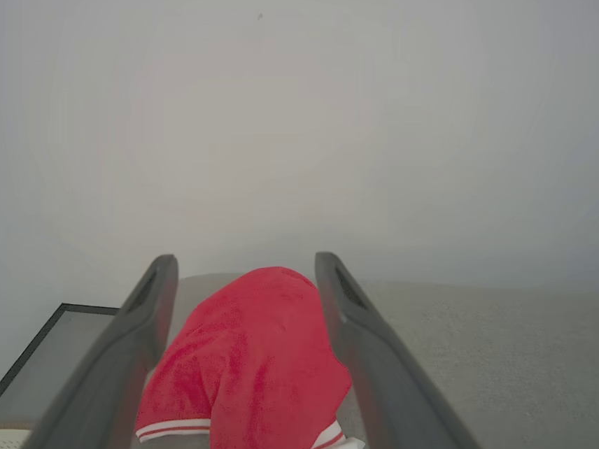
Prompt: Which is further off, pixel <283, 386> or pixel <120, 75>?
Response: Pixel <120, 75>

Prompt: Which is further off, pixel <585, 244> or pixel <321, 137>?
Response: Pixel <585, 244>

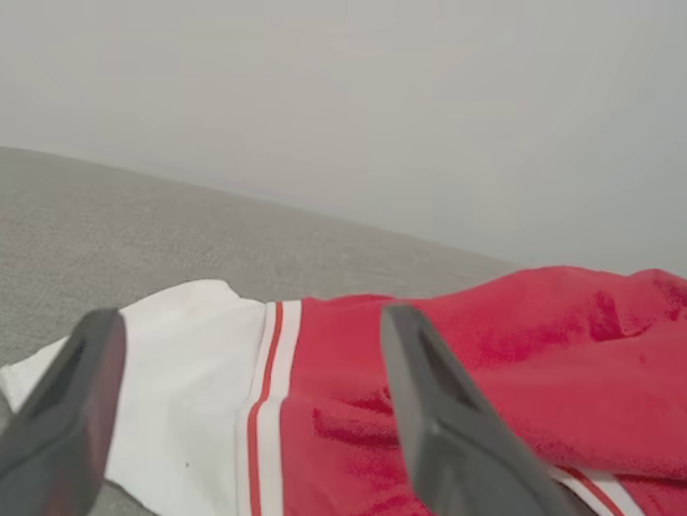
Prompt: Which is further off, pixel <200, 71> or pixel <291, 229>?
Response: Pixel <200, 71>

Prompt: Which is further off, pixel <49, 7> or pixel <147, 250>?
Response: Pixel <49, 7>

